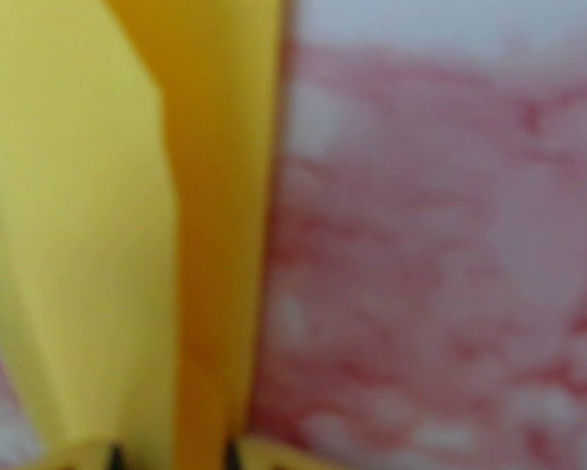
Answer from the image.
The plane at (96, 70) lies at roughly 8.5 centimeters from the camera.
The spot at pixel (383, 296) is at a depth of 8.0 centimeters.
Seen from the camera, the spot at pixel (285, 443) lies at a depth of 9.5 centimeters.
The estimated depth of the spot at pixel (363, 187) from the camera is 7.9 centimeters.
